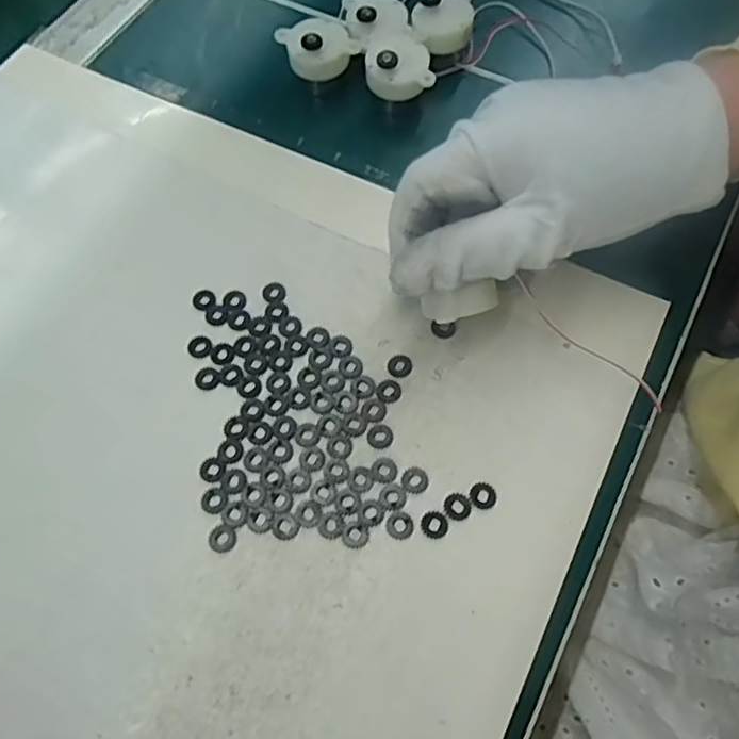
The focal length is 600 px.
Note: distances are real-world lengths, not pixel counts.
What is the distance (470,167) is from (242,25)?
0.216m

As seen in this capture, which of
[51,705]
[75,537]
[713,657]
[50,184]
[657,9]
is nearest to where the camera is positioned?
[51,705]

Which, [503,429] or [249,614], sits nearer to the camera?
[249,614]

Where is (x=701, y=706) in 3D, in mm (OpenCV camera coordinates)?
(170, 172, 304)

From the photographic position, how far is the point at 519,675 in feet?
0.699

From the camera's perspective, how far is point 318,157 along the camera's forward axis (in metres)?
0.313

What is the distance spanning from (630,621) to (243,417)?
0.788 feet

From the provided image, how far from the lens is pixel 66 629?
0.222 m

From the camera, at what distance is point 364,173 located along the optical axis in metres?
0.307

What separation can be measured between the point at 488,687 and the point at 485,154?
0.623 ft

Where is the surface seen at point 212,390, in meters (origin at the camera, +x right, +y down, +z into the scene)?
(-0.068, 0.009, 0.260)

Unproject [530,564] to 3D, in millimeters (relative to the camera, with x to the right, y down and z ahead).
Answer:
(61, 74, 227)

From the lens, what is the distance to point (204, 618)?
0.223 meters

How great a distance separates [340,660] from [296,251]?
0.179 metres

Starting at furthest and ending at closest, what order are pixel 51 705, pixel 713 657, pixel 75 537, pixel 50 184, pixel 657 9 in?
pixel 657 9 > pixel 50 184 > pixel 713 657 > pixel 75 537 > pixel 51 705

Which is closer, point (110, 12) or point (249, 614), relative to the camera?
point (249, 614)

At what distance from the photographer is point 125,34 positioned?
354 mm

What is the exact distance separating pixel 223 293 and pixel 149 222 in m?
0.058

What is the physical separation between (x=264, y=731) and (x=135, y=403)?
5.43 inches

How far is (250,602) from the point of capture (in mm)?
225

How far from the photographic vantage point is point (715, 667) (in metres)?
0.282

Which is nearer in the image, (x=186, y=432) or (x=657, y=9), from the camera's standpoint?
(x=186, y=432)

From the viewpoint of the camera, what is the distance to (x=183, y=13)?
359 millimetres
